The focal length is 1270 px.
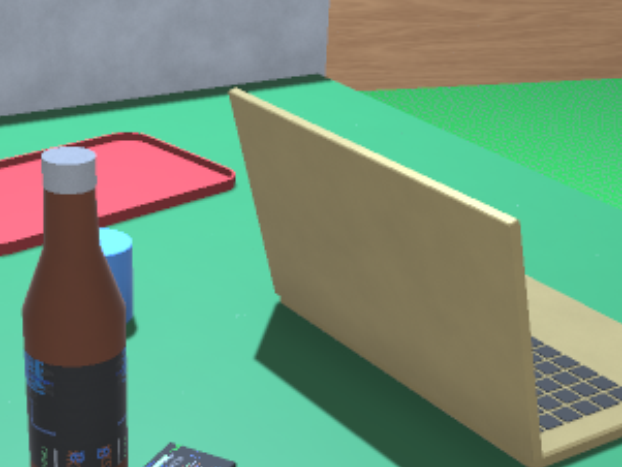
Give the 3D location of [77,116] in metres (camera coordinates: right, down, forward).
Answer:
(-0.279, -0.140, 1.517)

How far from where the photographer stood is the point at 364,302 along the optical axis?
94.1 cm

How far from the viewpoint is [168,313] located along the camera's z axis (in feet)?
3.417

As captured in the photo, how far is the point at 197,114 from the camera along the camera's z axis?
1.546m

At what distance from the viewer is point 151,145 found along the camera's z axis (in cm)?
142.2

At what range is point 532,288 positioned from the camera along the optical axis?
1.095 meters

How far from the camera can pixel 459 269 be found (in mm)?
811

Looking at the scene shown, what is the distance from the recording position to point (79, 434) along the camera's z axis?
2.399 feet

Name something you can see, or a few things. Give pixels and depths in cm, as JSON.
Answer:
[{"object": "tray", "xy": [13, 191], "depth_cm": 127.2}, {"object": "bottle", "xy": [73, 352], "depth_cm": 71.0}]

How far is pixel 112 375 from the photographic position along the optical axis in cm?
72.9

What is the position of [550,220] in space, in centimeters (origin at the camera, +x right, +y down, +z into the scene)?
(23.9, -1.3, 127.8)
